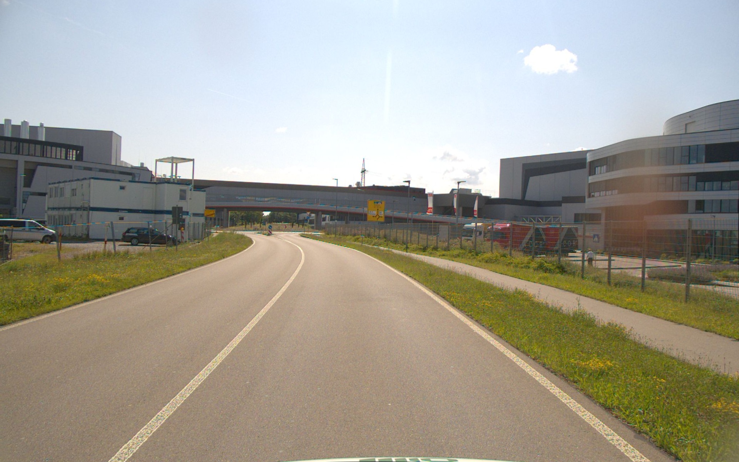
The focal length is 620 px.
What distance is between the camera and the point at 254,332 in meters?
9.17

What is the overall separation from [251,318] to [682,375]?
6630 millimetres

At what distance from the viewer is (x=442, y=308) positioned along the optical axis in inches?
476

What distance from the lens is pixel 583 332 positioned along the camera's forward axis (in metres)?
9.84

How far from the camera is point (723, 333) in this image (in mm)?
11041

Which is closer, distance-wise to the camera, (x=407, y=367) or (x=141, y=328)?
(x=407, y=367)

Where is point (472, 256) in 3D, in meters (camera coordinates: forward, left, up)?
(34.66, -5.39, -1.53)

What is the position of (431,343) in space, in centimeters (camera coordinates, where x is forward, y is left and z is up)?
(846, -76, -151)

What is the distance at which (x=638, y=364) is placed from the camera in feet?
23.5

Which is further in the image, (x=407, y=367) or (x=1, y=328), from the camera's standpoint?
(x=1, y=328)

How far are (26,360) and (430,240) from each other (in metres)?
38.4

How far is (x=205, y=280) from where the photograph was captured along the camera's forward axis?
17966 mm

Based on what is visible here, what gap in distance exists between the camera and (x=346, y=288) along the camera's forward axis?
1576cm

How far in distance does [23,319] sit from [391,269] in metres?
14.5

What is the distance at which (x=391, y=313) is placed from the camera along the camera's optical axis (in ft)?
37.1

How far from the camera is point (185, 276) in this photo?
19.4m

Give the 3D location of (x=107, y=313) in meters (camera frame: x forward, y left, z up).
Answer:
(11.02, 4.74, -1.46)

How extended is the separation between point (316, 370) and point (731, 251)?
450 inches

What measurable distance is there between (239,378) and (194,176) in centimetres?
6348

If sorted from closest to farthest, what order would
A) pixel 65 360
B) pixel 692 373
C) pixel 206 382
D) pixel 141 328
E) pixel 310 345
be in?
pixel 206 382
pixel 692 373
pixel 65 360
pixel 310 345
pixel 141 328

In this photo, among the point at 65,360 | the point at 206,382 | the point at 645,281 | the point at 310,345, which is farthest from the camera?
the point at 645,281

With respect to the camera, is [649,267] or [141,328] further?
[649,267]

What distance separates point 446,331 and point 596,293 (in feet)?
29.6
